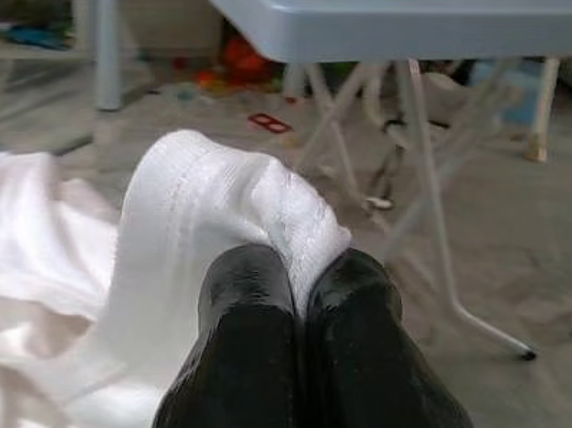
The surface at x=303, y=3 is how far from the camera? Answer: 19.2 in, roughly.
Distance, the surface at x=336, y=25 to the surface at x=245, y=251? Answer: Just about 17.2 in.
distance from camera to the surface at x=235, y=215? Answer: About 3.9 in.
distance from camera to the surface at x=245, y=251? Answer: It's 3.4 in away.
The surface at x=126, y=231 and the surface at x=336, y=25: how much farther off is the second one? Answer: Depth difference is 14.8 in.
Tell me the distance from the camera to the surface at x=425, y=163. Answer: It's about 35.5 in away.
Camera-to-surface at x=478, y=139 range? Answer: The camera is 37.0 in from the surface at x=478, y=139.
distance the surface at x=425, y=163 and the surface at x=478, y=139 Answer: My estimate is 4.2 in.
